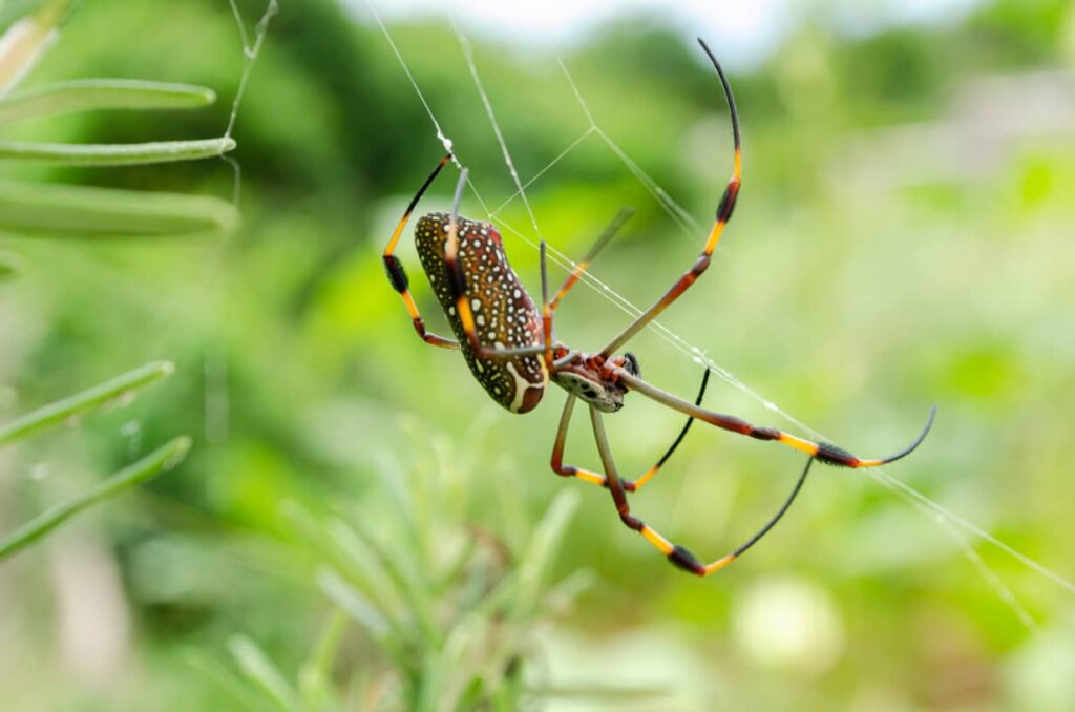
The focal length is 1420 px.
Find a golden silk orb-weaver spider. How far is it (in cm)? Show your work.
Pixel: (590, 379)
Edges: (397, 228), (793, 495)
Size in pixels = sqrt((793 - 397)^2 + (495 - 228)^2) = 478 px
Actual size: about 5.8 cm
Distance = focal length * actual size / size in pixels = 1420 * 5.8 / 478 = 17.2 cm
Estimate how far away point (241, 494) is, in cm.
26.4
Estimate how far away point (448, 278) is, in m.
0.169
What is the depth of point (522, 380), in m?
0.172
